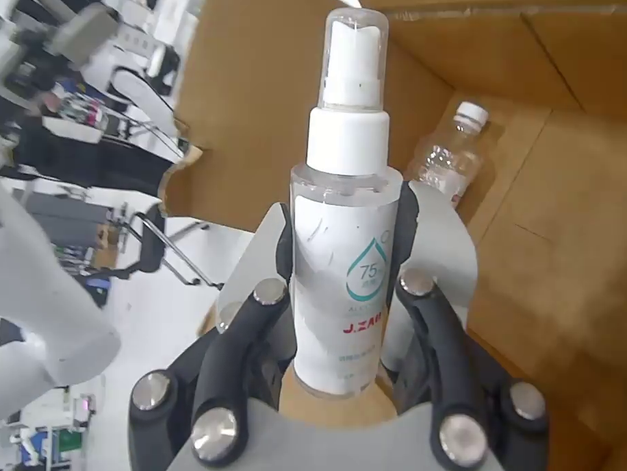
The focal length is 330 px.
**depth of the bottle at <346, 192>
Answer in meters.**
0.105 meters

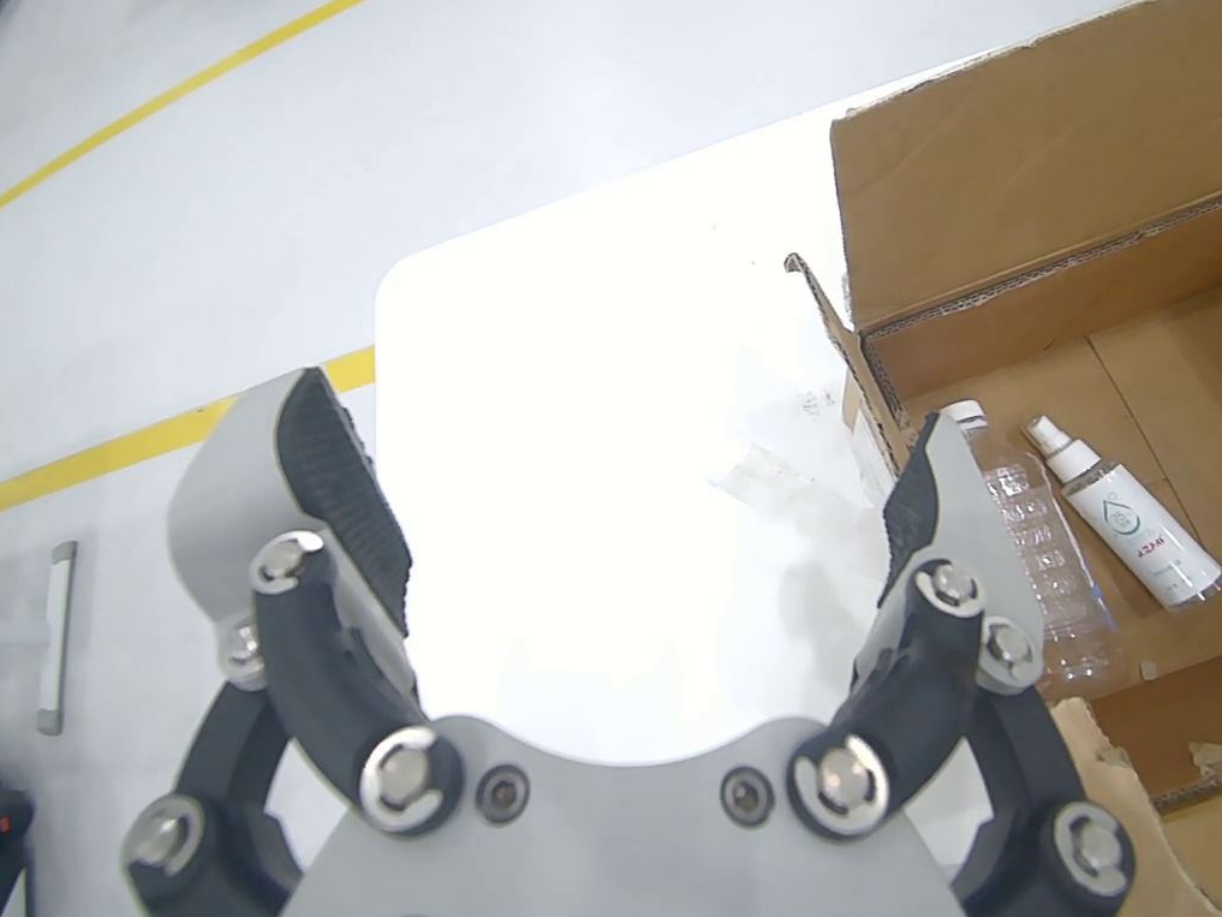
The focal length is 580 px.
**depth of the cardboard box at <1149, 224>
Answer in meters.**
0.274 meters

